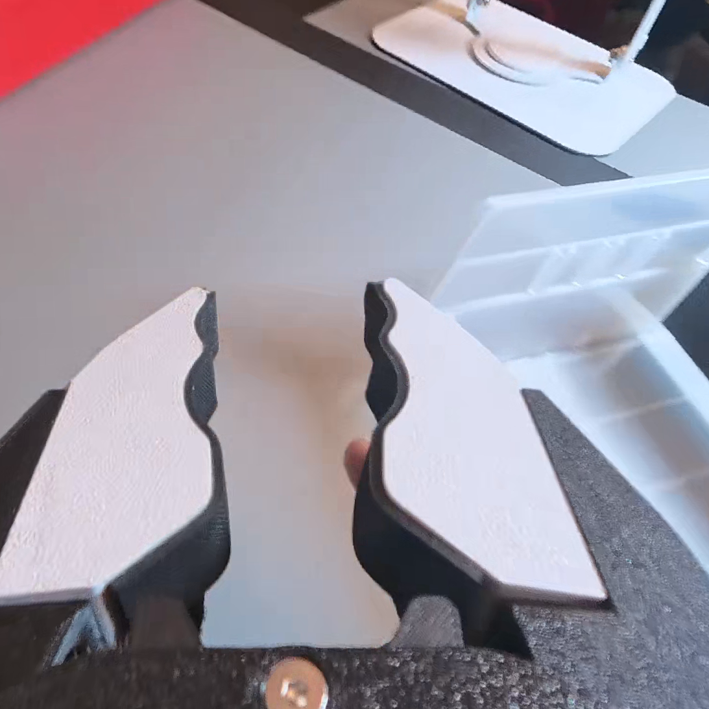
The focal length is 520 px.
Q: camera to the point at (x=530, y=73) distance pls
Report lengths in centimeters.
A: 43.4
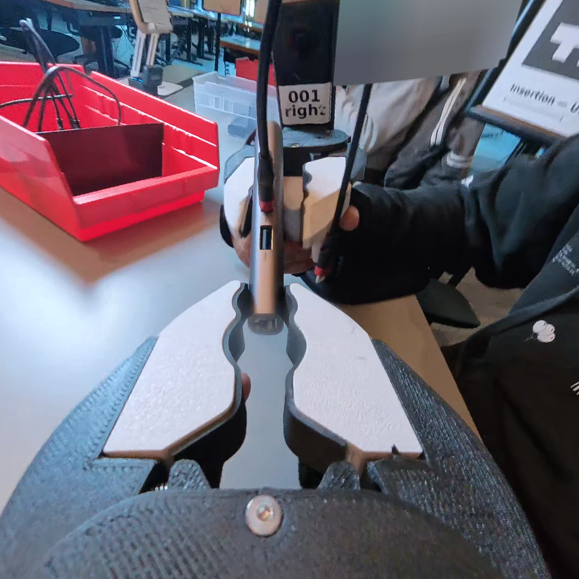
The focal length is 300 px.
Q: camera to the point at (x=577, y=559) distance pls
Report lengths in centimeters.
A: 18.8
